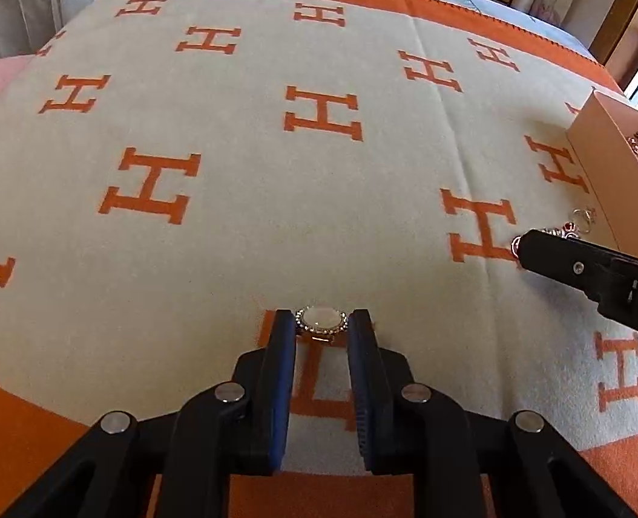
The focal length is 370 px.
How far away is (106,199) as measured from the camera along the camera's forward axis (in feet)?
0.535

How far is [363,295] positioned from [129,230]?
11.0 cm

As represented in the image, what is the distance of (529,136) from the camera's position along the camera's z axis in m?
0.235

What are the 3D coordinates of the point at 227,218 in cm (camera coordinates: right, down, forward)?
(-4.2, -1.8, 16.7)

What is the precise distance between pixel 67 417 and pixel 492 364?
0.180 meters

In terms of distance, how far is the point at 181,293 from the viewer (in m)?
0.147

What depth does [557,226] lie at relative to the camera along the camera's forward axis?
0.194 m

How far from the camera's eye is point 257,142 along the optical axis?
7.59 inches

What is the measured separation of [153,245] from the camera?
0.155 m

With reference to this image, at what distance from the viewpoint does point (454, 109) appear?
234 millimetres

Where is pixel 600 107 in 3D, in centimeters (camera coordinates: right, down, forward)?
(21.2, -10.8, 20.3)

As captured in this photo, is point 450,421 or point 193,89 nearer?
point 450,421

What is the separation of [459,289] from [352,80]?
0.517 feet

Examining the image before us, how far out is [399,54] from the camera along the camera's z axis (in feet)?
0.859

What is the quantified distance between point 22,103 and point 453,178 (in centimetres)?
30.2

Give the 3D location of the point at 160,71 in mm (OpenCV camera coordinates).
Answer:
(-110, -128, 217)

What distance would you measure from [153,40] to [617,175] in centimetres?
36.4

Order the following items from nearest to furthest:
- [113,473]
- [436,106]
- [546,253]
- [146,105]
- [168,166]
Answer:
1. [113,473]
2. [546,253]
3. [168,166]
4. [146,105]
5. [436,106]

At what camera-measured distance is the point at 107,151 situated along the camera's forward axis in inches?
6.99

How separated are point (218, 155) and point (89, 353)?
0.117m

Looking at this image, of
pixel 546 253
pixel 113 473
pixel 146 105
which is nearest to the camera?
pixel 113 473

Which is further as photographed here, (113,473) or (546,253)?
(546,253)

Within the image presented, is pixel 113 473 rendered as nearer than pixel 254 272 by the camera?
Yes
